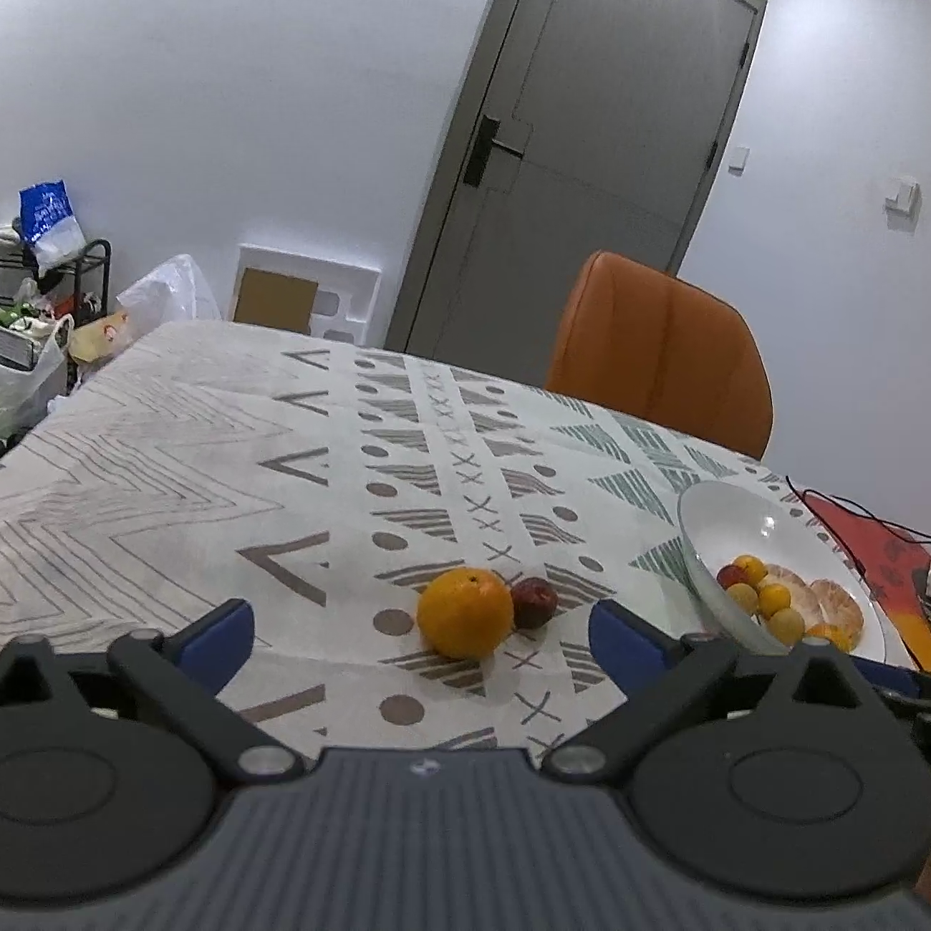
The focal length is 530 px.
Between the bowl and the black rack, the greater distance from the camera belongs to the black rack.
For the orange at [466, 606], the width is 4.2 cm.
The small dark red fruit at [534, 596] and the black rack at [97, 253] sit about 180.6 cm from each other.
